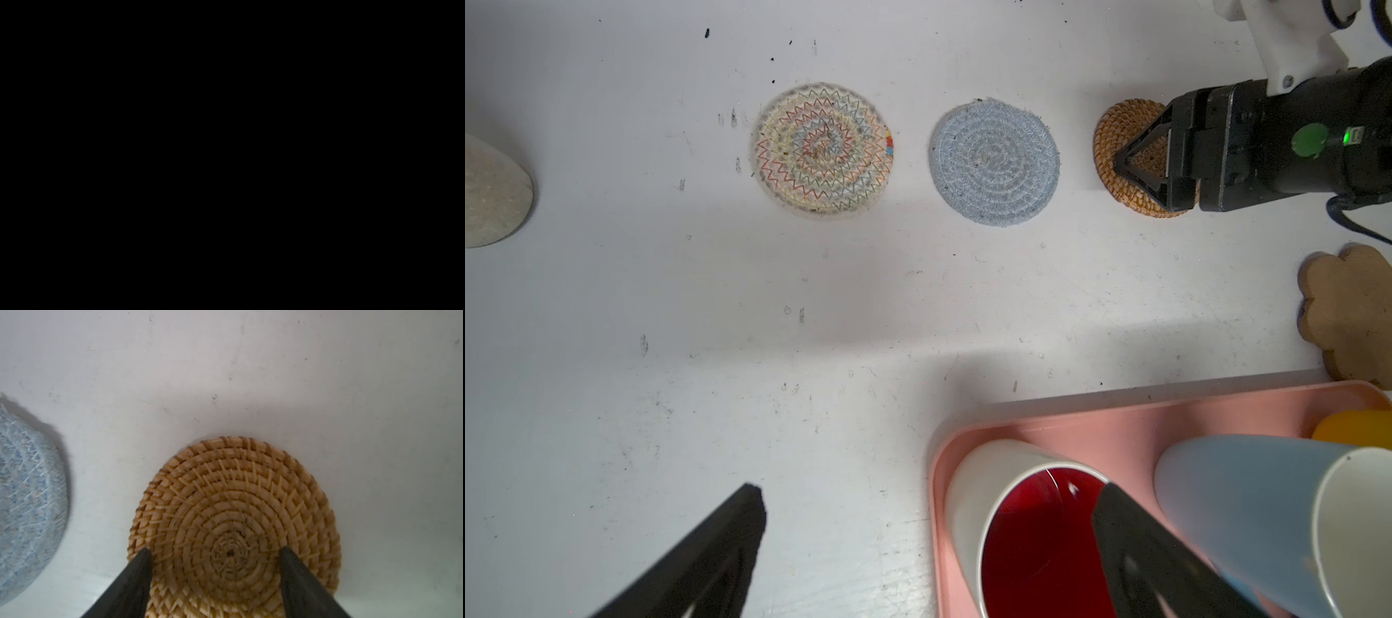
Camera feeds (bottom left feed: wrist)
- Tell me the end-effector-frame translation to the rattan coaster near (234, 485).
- 9 mm to the right, 29 mm up, 15 mm forward
